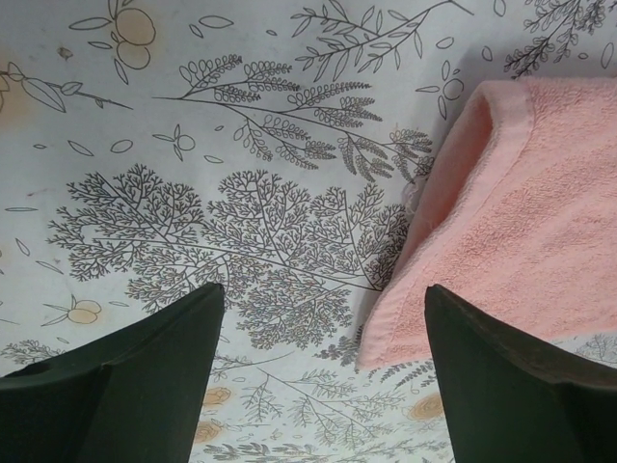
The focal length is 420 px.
Question: For this image, determine the depth of the point at <260, 162>.
Answer: 15.2 cm

Question: Estimate the camera's range to the point at <607, 355>.
Answer: 33.6 cm

Question: i need the depth for the point at <502, 199>
Answer: 17.8 cm

Question: How far from the point at <493, 53> is the point at <607, 355>?
Answer: 31.8 cm

